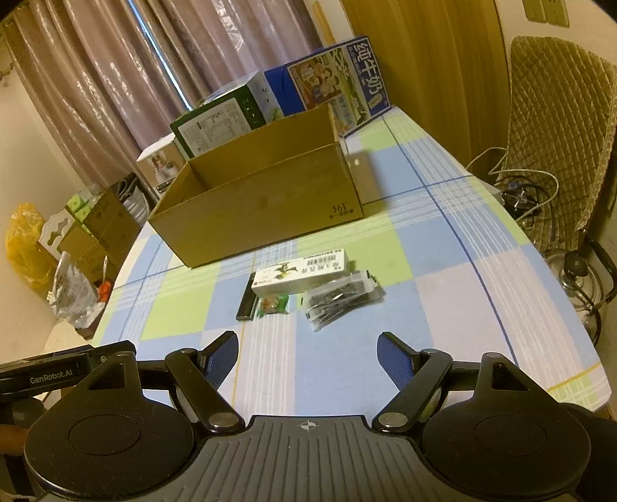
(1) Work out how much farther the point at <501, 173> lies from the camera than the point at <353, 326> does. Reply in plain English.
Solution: The point at <501, 173> is 49.6 cm farther back.
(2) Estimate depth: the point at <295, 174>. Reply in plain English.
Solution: Looks like 37.9 cm.
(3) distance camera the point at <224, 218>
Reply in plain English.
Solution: 43.4 cm.
